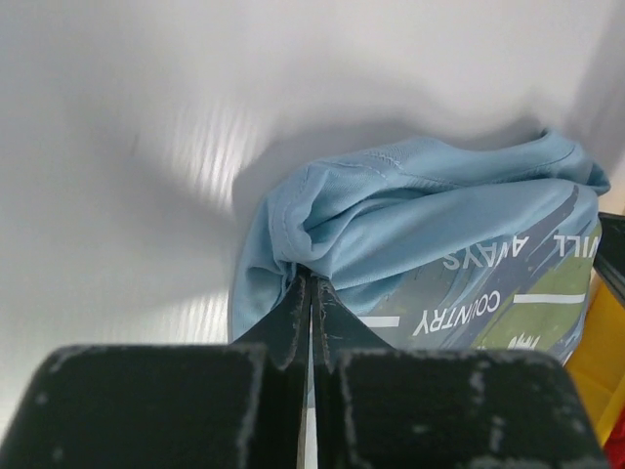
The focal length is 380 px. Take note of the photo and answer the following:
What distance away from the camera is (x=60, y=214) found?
10.0 centimetres

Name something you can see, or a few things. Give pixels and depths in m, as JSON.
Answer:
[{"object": "blue cloth", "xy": [420, 220], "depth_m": 0.161}]

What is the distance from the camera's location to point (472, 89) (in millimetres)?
170

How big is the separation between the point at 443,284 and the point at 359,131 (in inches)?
3.43

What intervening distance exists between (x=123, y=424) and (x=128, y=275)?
0.316ft

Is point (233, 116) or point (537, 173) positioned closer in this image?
point (233, 116)

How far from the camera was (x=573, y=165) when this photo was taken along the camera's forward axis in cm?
21.7

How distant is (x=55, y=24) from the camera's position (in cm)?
8.6

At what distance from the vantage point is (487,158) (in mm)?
175

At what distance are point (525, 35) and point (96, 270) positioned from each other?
0.21 m

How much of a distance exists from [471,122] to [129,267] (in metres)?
0.16

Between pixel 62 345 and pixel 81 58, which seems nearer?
pixel 81 58

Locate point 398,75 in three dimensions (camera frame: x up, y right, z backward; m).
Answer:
(0.061, 0.034, -0.145)

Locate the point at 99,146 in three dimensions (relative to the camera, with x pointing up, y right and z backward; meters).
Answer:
(0.023, -0.056, -0.099)

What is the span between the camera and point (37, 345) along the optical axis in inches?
4.25

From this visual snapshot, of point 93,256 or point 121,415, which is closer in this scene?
point 121,415

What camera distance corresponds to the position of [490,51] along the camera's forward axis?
168mm

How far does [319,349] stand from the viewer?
7.6cm
